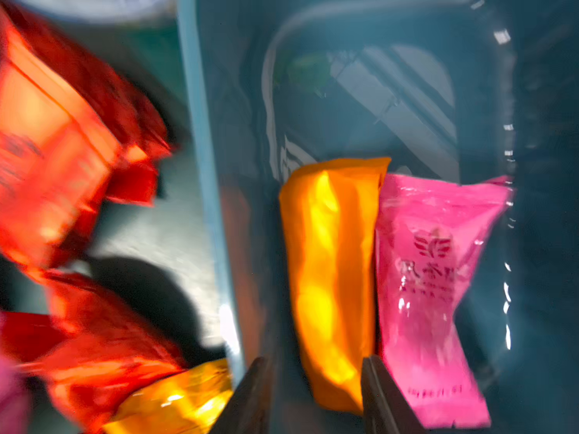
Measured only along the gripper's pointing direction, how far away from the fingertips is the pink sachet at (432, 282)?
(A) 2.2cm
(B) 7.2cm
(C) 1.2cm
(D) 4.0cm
(D) 4.0cm
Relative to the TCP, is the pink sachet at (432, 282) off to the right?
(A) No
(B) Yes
(B) Yes
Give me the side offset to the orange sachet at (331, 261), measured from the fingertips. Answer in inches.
Right 0.5in.
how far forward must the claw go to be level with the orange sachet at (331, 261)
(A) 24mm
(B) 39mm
(B) 39mm
